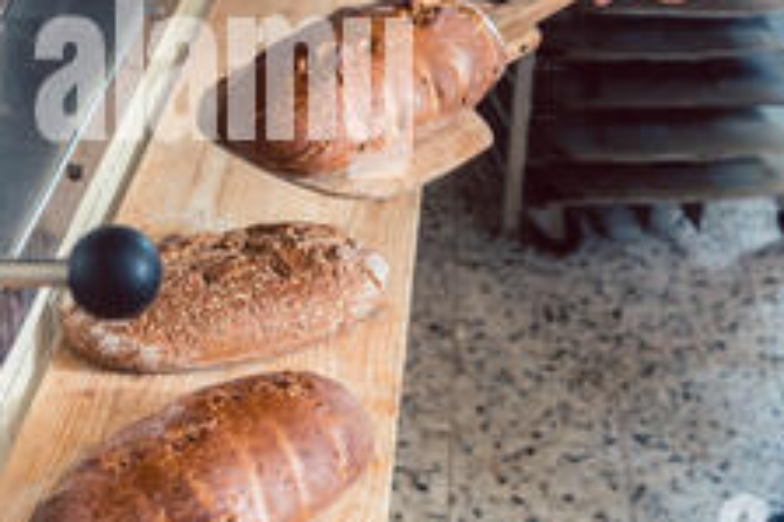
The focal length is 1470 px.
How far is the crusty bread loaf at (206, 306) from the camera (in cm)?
157.2
